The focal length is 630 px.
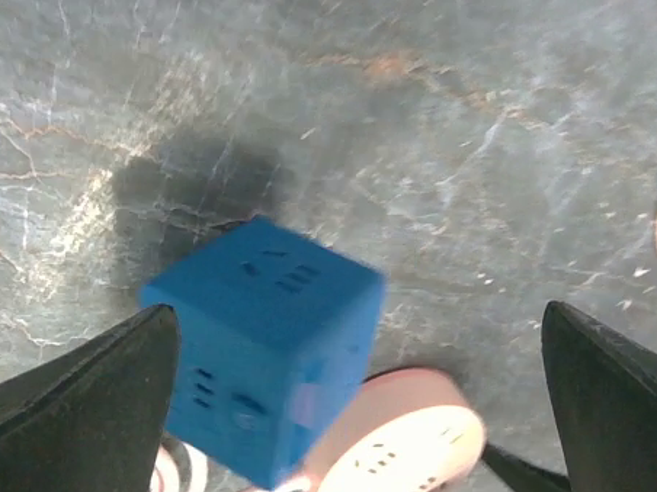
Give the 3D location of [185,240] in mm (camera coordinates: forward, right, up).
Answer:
(235, -52, 2)

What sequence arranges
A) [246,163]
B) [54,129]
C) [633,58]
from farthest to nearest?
[633,58] > [246,163] > [54,129]

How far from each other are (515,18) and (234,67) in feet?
0.363

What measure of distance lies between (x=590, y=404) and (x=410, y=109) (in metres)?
0.152

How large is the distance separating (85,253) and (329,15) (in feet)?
0.382

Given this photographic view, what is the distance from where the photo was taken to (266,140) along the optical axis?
225 millimetres

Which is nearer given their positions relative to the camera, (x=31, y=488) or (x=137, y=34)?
(x=31, y=488)

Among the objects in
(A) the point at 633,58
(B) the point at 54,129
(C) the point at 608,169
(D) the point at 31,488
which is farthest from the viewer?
(C) the point at 608,169

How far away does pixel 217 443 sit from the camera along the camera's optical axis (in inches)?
7.56

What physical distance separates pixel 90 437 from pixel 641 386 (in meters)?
0.088

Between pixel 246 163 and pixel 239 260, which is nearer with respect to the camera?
pixel 239 260

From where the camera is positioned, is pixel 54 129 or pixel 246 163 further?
pixel 246 163

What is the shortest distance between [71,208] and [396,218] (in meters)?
0.127

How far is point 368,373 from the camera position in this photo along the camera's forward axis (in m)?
0.318

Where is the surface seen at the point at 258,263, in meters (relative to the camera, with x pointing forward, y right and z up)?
(0.203, -0.022, -0.006)

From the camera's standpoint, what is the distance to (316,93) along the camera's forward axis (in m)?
0.222

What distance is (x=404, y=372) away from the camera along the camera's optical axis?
326mm

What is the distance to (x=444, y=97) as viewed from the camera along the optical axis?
0.800 feet

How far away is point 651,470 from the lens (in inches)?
3.57

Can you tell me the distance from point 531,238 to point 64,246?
0.698 ft

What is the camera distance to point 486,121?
0.259 m

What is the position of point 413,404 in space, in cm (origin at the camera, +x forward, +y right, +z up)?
(30.9, 4.2, -7.8)

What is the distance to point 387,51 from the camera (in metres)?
0.224
